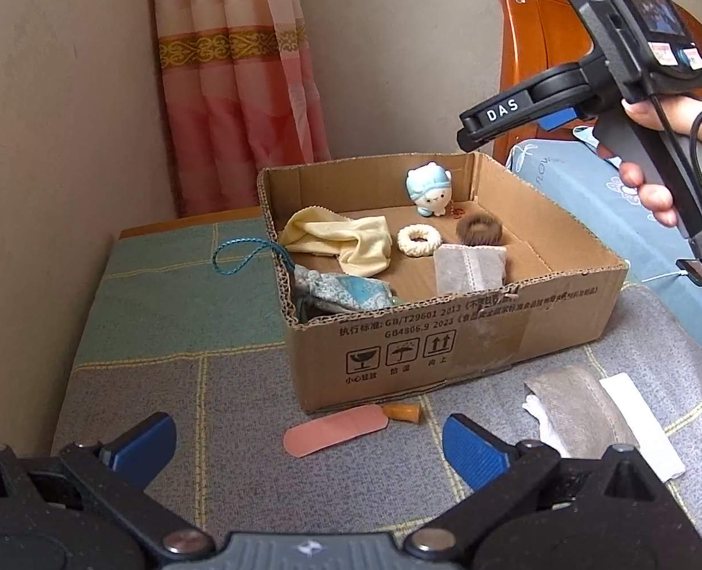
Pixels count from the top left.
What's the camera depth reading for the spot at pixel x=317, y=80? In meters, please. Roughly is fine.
about 1.13 m
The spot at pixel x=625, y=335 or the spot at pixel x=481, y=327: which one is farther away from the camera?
the spot at pixel x=625, y=335
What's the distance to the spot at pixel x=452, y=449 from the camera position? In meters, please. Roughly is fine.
about 0.13 m
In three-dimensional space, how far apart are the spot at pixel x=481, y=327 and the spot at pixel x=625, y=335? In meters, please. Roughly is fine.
about 0.18 m
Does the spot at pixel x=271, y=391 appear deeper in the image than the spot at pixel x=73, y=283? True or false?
false
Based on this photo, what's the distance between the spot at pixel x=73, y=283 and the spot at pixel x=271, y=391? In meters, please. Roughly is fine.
about 0.22 m
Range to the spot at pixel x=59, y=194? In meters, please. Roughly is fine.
about 0.32 m
